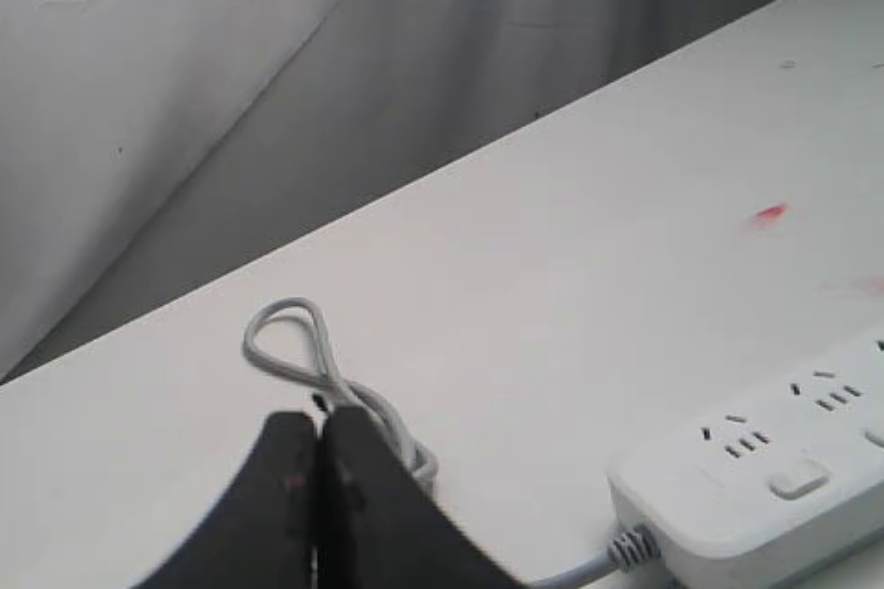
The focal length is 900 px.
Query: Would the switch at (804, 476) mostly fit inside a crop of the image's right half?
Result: yes
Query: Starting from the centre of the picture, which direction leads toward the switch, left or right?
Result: right
